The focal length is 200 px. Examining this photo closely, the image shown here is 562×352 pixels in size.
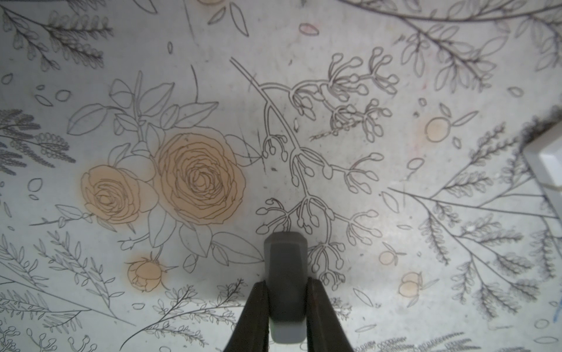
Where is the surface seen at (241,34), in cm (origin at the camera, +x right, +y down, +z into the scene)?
(-1.4, -4.4, 6.5)

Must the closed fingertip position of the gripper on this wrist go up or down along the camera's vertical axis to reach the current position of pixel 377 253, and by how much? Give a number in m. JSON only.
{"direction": "up", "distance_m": 0.019}

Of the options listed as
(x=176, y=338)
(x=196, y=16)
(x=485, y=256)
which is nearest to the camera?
(x=196, y=16)

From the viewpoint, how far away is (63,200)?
0.277 ft

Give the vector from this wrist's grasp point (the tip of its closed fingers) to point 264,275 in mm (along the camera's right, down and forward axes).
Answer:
(-9, -8, -4)

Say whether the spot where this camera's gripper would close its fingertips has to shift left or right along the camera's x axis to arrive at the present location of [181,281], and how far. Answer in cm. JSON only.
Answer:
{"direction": "left", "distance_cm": 4.8}

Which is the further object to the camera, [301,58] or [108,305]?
[108,305]

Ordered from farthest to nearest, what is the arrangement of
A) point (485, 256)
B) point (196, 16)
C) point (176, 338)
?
1. point (176, 338)
2. point (485, 256)
3. point (196, 16)

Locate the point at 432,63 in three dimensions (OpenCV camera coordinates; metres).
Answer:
(0.050, -0.035, 0.066)

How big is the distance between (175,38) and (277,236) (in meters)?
0.08

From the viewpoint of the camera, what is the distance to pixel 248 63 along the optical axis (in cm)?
6.8

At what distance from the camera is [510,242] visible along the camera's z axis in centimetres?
8.3

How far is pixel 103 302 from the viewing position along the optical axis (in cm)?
10.0

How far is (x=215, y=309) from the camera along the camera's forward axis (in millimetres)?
98

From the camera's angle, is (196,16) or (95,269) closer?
(196,16)

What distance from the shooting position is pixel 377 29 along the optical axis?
0.06 metres

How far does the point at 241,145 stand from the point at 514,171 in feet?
0.34

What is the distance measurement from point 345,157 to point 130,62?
8.3 centimetres

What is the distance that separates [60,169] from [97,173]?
0.050ft

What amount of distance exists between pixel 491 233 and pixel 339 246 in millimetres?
62

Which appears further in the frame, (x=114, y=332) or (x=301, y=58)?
(x=114, y=332)

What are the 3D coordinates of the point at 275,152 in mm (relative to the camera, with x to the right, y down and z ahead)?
(-3, -8, 76)

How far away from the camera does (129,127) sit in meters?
0.07

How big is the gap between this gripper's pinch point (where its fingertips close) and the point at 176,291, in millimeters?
52

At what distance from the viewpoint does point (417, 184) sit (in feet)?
0.25

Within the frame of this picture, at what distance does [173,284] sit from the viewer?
0.10 metres

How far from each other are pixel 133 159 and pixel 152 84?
2.8 cm
